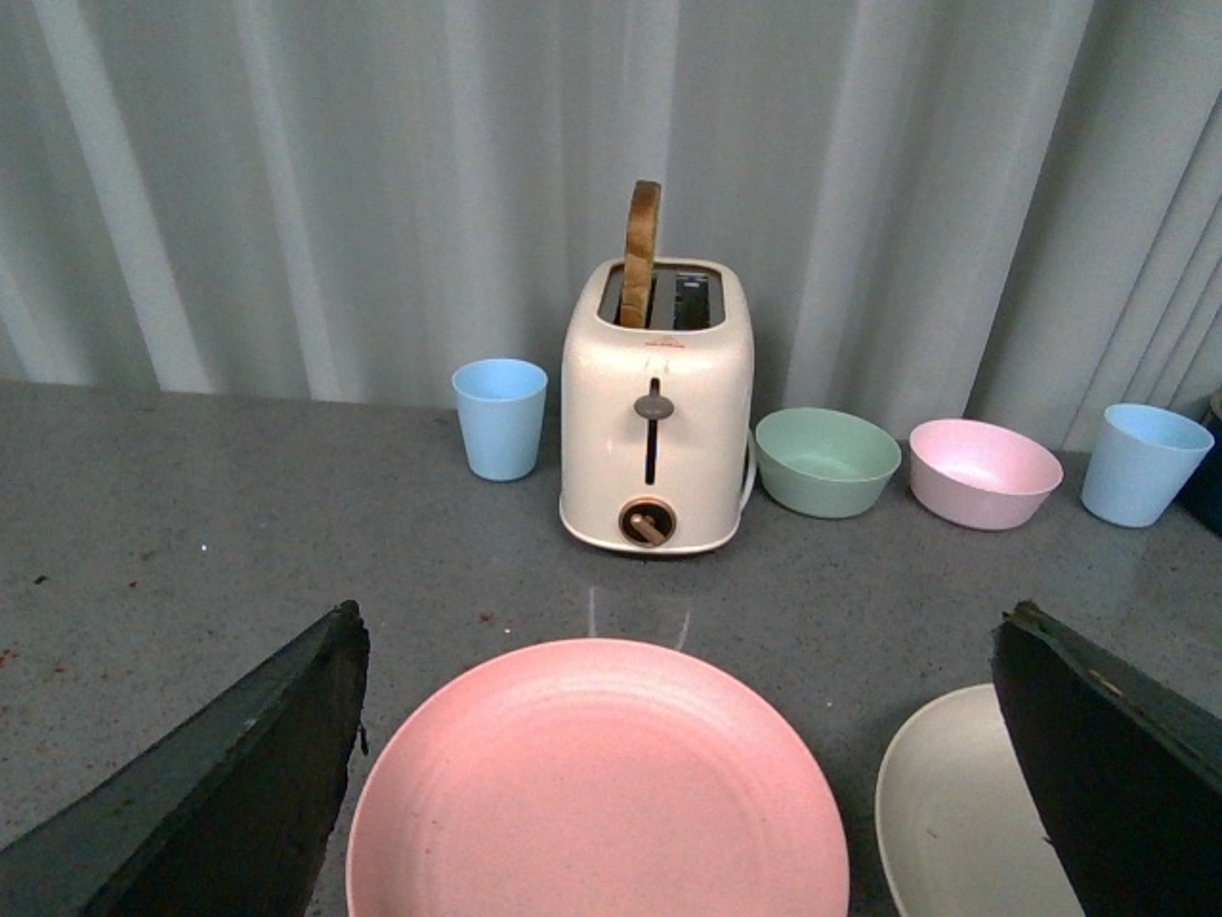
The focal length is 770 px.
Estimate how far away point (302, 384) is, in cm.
77.9
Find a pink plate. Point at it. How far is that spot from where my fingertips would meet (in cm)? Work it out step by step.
Where the fingertips would meet: pixel (677, 630), depth ≈ 10.2 cm
Pink plate: pixel (583, 778), depth ≈ 40.1 cm
Forward = object depth − fingertip depth = 40.1 − 10.2 = 29.9 cm
Right of the fingertips ≈ -2.3 cm
Down from the fingertips ≈ 14.1 cm
Distance = √(forward² + right² + down²) = √(29.9² + (-2.3)² + 14.1²) = 33.1 cm
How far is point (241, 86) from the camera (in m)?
0.61
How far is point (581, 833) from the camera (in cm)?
37.3
